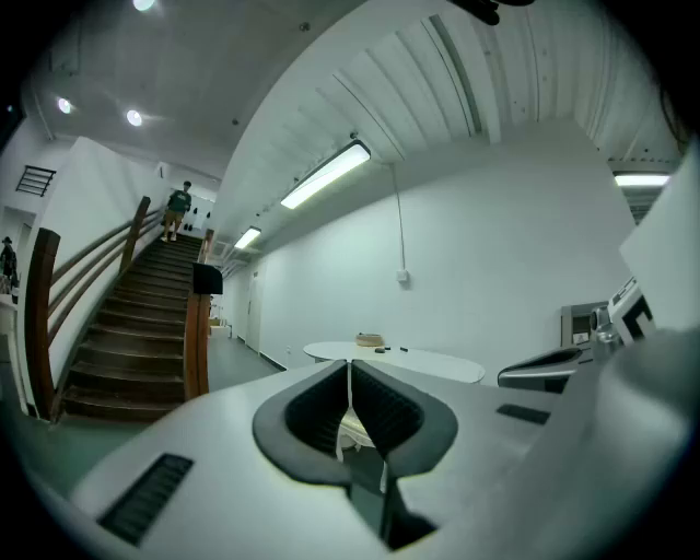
Which is the far one, the table at x=432, y=362 or the spot at pixel x=255, y=230? the spot at pixel x=255, y=230
How far is the spot at pixel x=380, y=170 from where the picture was taken? 1.74 metres
Which is the far one, the spot at pixel x=294, y=362 or the spot at pixel x=366, y=129? the spot at pixel x=294, y=362
Guess how far the spot at pixel x=242, y=162 is from the lens. 1.29 metres
Can you see whether the spot at pixel x=209, y=269 or the spot at pixel x=247, y=311 is farther from the camera? the spot at pixel x=247, y=311
Estimate the true distance between the table at x=432, y=362 and the spot at pixel x=247, y=311. 4.49 metres
Please estimate how far the spot at pixel x=366, y=129 lies from the spot at pixel x=255, y=230. 2.24 metres
What's the length of the vector from the spot at pixel x=209, y=269 to the spot at pixel x=242, y=162? 1.15 metres
